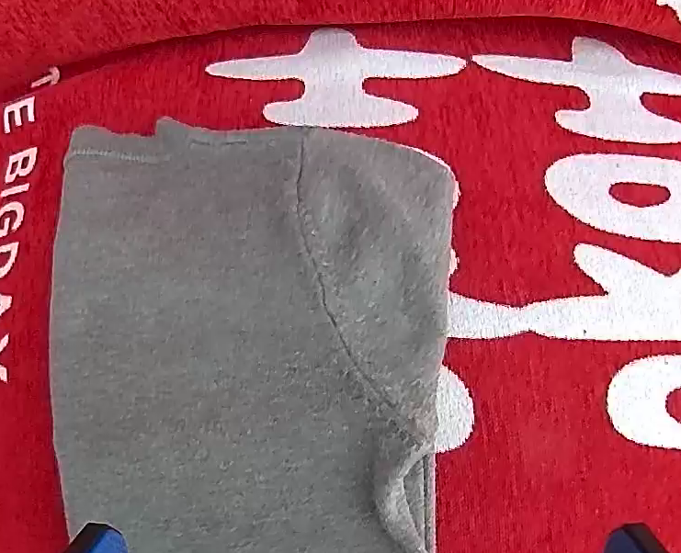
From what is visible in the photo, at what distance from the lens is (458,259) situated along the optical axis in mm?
339

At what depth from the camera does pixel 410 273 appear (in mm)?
293

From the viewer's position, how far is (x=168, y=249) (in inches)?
12.28

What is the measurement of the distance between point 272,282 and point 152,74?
0.794ft

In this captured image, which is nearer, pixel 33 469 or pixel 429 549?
pixel 429 549

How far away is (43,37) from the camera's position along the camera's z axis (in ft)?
1.24

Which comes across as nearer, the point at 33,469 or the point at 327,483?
the point at 327,483

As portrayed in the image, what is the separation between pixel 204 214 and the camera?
319 mm

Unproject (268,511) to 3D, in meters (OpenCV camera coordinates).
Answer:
(-0.036, 0.115, 0.265)

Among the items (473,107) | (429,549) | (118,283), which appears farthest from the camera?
(473,107)

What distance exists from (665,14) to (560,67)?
93 mm

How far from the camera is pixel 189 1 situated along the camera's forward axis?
14.34 inches

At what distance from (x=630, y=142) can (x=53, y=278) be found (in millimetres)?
387

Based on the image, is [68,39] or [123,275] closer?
[123,275]

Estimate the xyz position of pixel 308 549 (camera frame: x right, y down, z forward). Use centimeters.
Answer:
(-1.7, 13.3, 25.9)

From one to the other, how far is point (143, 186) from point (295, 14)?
0.550ft

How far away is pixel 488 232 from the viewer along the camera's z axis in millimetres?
342

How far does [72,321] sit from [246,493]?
0.14 metres

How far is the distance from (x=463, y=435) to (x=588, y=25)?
0.34 meters

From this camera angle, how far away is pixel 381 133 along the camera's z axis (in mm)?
374

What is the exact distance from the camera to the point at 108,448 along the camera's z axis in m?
0.28

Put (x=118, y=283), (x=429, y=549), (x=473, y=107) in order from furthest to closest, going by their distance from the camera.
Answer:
(x=473, y=107), (x=118, y=283), (x=429, y=549)

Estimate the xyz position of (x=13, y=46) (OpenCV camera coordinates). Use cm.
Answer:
(-26.2, -19.6, 38.2)
